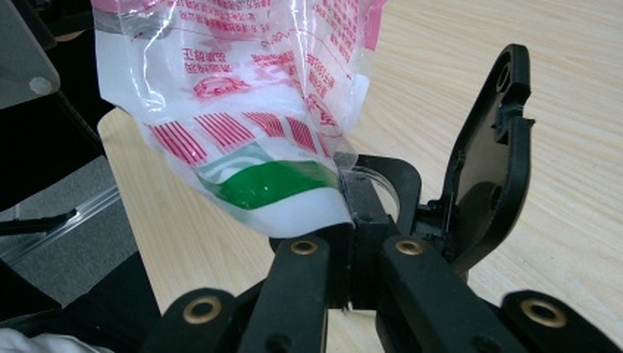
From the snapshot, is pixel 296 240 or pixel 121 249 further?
pixel 121 249

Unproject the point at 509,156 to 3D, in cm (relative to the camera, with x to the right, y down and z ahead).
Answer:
(4.8, -0.5, 7.7)

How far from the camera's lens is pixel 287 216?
8.3cm

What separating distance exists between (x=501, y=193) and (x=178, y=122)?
9.0 centimetres

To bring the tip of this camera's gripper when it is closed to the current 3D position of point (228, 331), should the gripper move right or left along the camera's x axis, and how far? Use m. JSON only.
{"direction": "left", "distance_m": 0.023}

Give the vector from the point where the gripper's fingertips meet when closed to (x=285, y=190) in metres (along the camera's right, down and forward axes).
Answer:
(-0.016, -0.003, -0.027)

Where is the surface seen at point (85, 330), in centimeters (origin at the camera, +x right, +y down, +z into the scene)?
(-23.6, 16.2, 33.3)

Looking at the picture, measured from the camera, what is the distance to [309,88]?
12.8cm

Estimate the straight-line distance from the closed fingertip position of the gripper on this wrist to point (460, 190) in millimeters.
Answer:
63

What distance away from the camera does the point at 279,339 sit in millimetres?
48

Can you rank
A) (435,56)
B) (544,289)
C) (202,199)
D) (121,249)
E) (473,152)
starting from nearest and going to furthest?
(473,152) < (544,289) < (202,199) < (435,56) < (121,249)

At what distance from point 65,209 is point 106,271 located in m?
0.423

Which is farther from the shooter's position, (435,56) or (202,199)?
(435,56)

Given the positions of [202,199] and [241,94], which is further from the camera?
[202,199]

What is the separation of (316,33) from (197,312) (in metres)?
0.107

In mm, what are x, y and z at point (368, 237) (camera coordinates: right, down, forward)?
(15, 16, 84)

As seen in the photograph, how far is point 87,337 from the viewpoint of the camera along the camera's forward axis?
0.327 metres

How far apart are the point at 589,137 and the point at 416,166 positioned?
0.134m

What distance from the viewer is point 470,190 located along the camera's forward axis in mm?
119

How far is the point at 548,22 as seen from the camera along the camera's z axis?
0.341 meters

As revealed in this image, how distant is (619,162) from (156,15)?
311mm

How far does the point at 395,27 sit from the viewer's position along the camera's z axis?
40.3cm

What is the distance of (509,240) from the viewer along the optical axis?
22.0cm

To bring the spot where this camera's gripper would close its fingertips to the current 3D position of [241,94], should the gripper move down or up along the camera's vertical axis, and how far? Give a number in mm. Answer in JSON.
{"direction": "up", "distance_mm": 34}

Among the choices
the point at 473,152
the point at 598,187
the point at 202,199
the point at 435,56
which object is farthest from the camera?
the point at 435,56

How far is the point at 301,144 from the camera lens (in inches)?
3.93

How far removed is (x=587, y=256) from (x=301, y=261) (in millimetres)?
226
